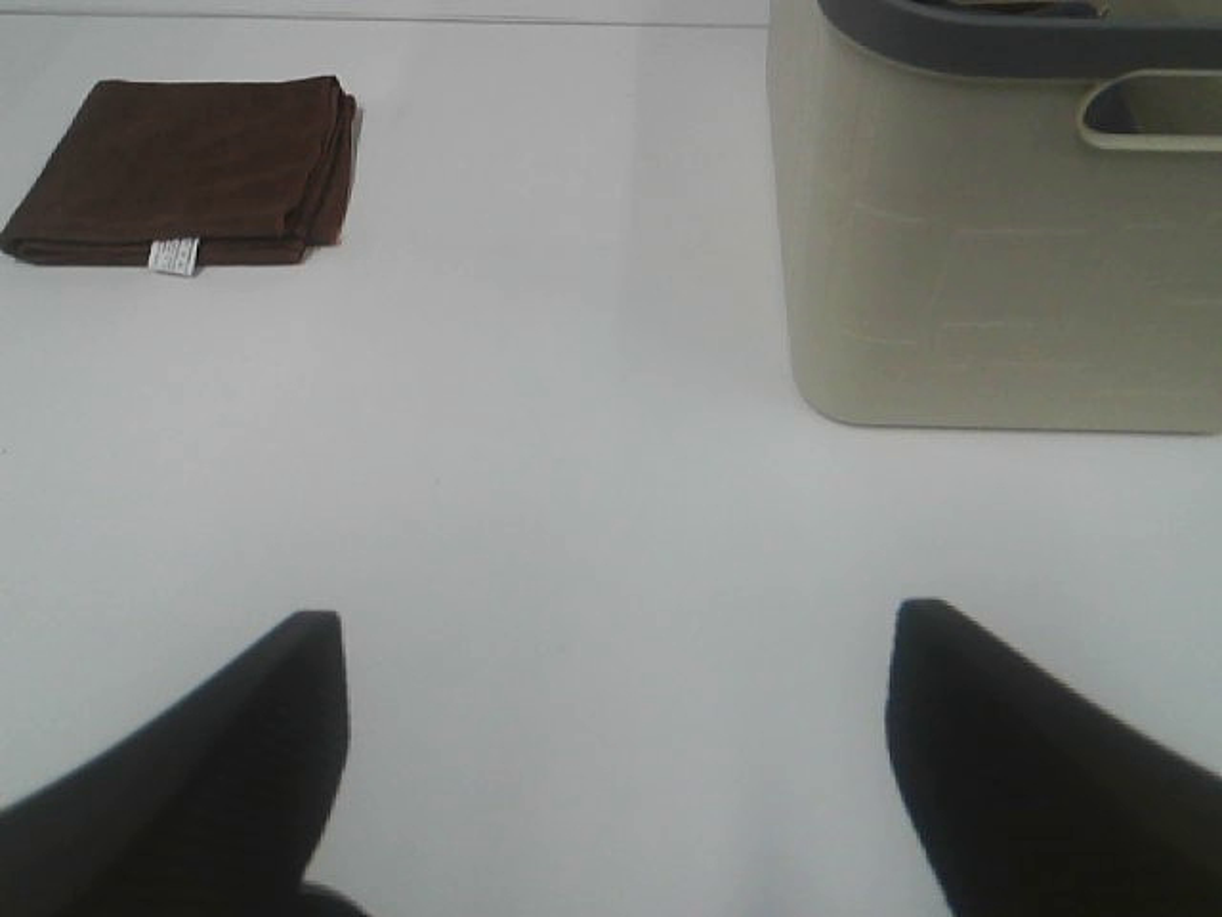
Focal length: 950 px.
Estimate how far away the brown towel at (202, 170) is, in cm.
53.2
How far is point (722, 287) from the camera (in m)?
0.52
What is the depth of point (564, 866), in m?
0.34
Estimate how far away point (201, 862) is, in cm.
8.0
